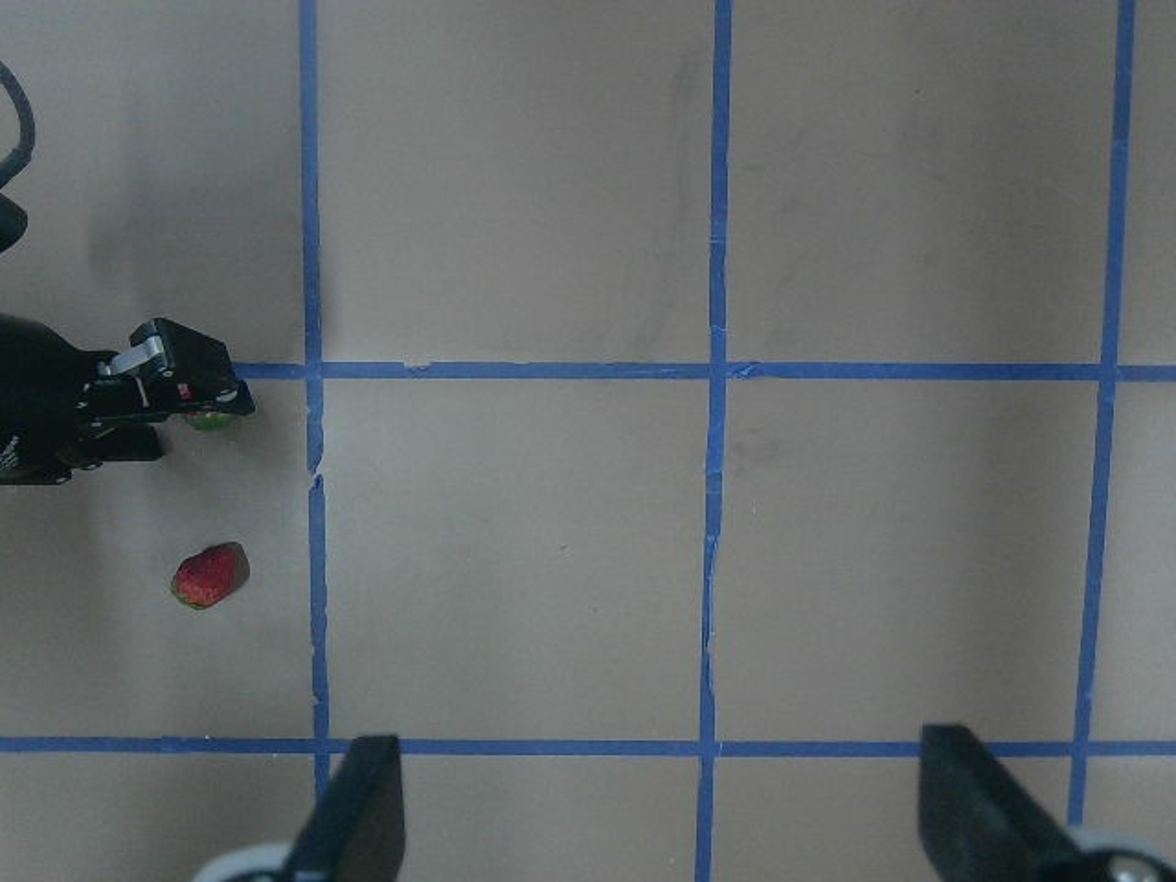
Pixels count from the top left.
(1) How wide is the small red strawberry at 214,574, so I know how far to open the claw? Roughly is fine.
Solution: I'd say 3 cm.
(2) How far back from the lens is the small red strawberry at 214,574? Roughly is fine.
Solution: That's 51 cm.
